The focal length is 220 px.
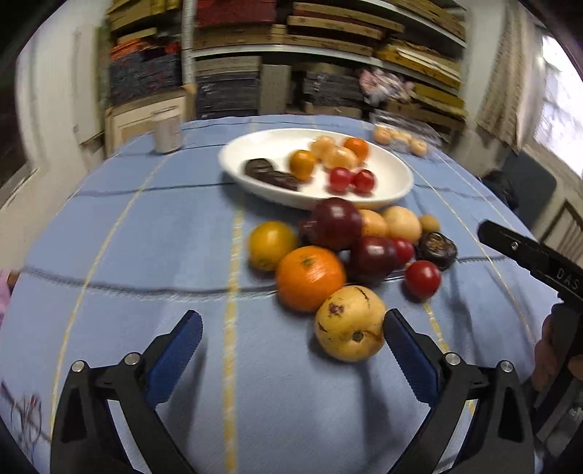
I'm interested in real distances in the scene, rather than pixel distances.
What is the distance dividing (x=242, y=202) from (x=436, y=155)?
0.522 meters

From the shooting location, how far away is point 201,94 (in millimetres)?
1029

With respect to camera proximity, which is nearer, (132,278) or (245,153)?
(132,278)

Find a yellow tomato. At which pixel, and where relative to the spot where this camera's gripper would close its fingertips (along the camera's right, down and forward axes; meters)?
(272, 244), offset (-0.014, -0.037, 0.027)

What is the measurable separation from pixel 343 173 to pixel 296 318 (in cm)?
17.1

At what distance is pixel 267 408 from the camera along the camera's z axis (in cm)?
10.5

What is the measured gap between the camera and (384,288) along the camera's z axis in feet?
0.568

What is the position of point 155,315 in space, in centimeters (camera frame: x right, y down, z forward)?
(-10.3, 5.0, 14.0)

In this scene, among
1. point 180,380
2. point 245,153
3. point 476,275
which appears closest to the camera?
point 180,380

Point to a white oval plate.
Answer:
(399, 190)

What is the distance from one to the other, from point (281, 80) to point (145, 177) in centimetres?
118.9

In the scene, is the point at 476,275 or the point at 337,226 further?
the point at 476,275

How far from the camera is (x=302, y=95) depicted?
1188 mm

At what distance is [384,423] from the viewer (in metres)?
0.097

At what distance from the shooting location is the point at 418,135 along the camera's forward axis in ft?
1.433

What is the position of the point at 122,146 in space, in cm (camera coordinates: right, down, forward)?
(-42.6, -25.6, 39.9)

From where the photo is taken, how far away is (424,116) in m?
1.094

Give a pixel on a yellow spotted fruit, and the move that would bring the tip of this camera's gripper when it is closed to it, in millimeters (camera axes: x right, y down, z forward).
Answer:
(350,323), offset (31, 5, -19)

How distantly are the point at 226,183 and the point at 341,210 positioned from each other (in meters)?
0.182

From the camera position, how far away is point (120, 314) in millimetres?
135
